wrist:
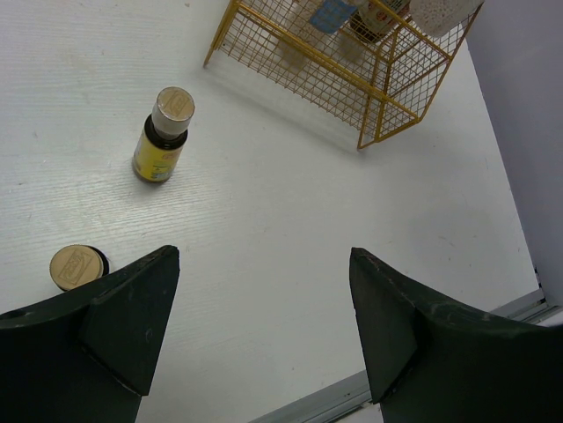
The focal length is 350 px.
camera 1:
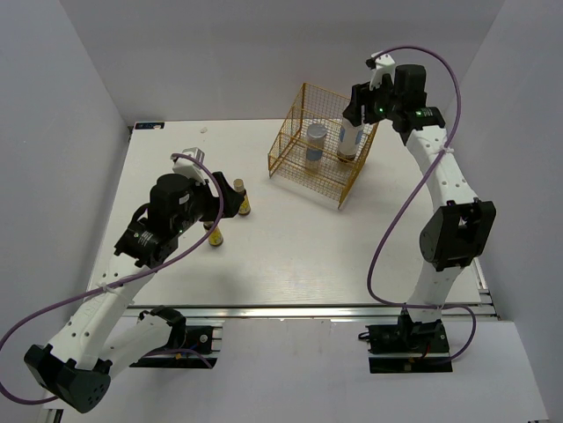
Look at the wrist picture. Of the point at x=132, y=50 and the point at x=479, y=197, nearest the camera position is the point at x=132, y=50.
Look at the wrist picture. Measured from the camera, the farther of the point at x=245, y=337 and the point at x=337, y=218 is the point at x=337, y=218.
